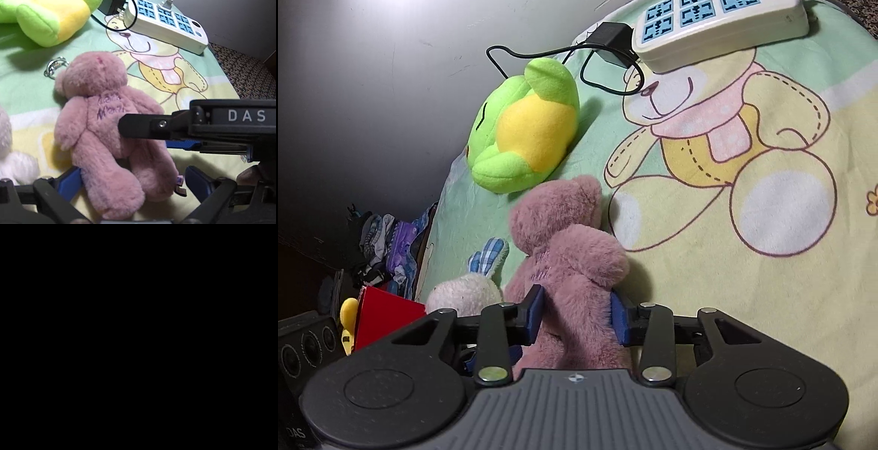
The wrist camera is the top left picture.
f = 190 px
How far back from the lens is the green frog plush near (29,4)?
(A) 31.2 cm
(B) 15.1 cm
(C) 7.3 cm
B
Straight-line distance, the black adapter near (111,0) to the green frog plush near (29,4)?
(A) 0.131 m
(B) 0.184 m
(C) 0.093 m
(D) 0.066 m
B
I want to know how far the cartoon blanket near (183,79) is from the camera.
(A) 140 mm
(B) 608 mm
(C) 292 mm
C
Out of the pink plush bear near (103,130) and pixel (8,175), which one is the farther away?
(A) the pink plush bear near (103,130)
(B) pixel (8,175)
A
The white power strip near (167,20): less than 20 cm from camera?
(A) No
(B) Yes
A
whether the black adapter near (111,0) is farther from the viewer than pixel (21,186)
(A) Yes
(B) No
A
